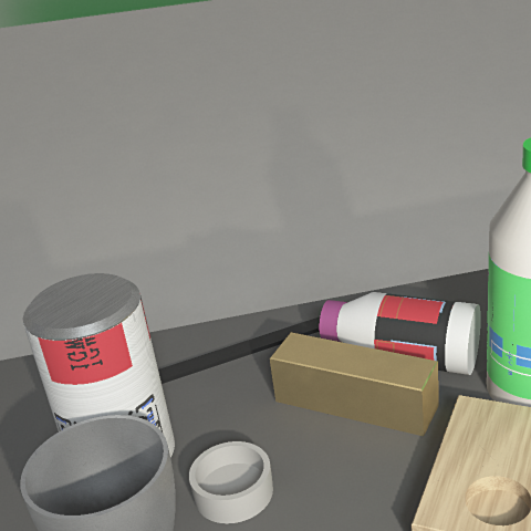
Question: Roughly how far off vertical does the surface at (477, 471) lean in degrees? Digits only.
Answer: 90

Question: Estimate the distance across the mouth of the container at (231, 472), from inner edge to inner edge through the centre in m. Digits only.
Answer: 0.041

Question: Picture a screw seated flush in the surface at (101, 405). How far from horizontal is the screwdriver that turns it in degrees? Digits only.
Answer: 0

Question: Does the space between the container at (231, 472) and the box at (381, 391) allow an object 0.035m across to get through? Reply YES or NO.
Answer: YES

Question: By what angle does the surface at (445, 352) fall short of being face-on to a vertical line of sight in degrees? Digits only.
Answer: 81

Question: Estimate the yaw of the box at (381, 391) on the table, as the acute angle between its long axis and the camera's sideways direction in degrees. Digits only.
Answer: 28

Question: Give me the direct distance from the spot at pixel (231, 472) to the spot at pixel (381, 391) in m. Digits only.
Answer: 0.105

